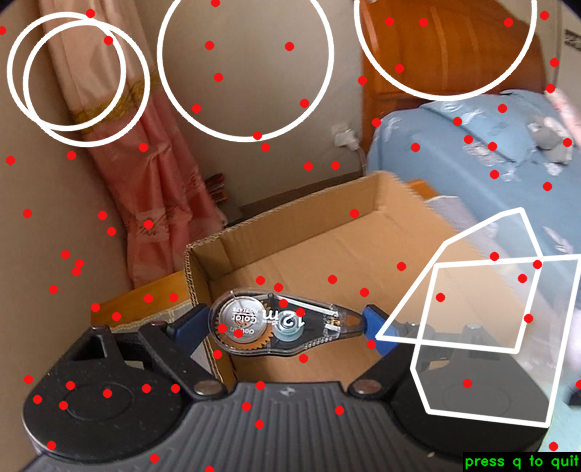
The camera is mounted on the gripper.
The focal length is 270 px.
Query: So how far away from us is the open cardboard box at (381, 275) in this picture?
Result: Seen from the camera, the open cardboard box at (381, 275) lies at a depth of 284 millimeters.
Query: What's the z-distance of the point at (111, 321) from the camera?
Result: As far as I can tell, the point at (111, 321) is 287 millimeters from the camera.
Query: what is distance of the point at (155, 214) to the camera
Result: Looking through the camera, the point at (155, 214) is about 612 millimeters away.
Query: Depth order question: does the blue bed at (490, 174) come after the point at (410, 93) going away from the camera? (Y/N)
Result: N.
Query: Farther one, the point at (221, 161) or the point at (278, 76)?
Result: Depth comparison of the point at (221, 161) and the point at (278, 76): the farther is the point at (221, 161).
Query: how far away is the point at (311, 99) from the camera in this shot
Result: The range from the camera to the point at (311, 99) is 931 millimeters.
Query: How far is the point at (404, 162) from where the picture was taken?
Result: The photo places the point at (404, 162) at a depth of 815 millimeters.
